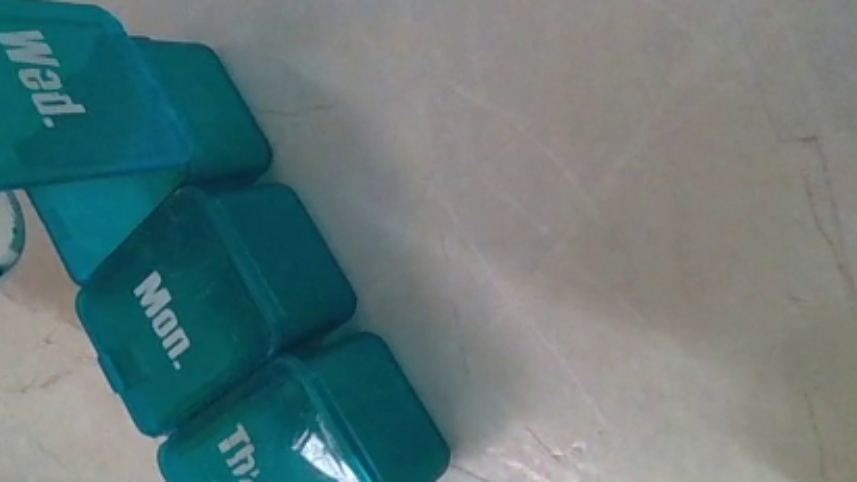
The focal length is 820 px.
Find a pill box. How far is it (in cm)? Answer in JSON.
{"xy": [238, 320], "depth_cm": 12.0}
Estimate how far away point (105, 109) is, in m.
0.112
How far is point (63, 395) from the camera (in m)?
0.188
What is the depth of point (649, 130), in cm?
10.5
